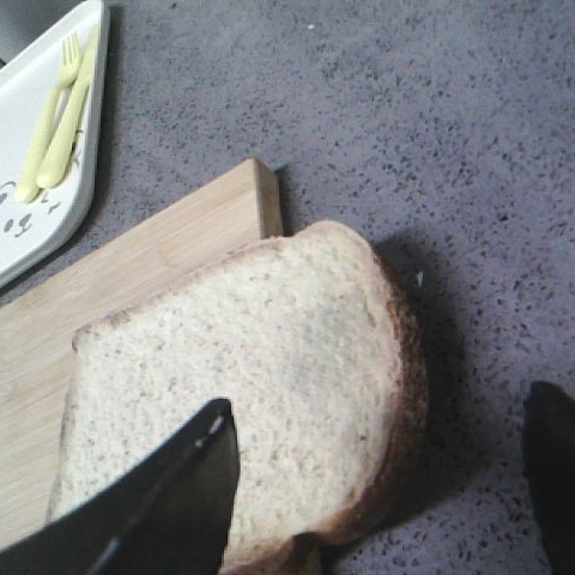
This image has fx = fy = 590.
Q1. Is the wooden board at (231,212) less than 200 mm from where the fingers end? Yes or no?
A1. yes

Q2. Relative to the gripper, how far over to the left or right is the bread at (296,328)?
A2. left: 27 mm

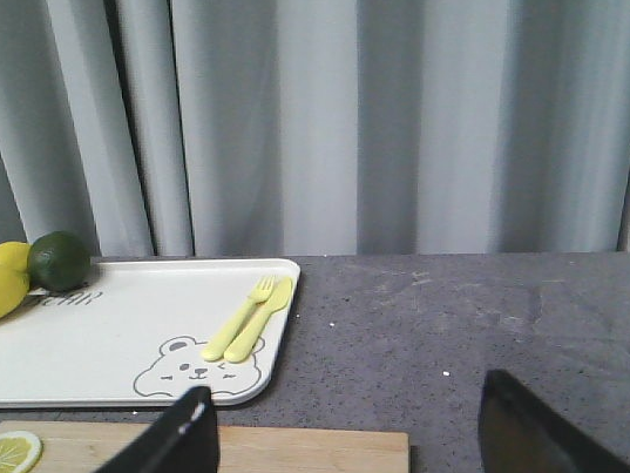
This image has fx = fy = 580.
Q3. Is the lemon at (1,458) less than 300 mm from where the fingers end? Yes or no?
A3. no

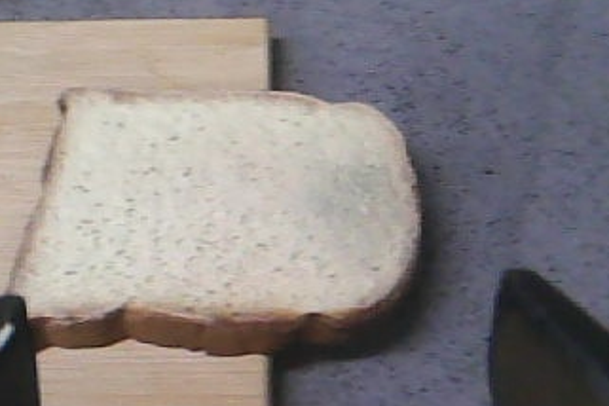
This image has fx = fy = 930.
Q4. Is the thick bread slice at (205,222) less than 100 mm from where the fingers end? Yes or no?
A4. no

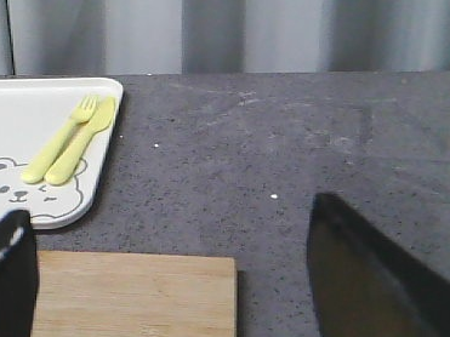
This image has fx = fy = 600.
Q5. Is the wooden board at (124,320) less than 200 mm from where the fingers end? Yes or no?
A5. no

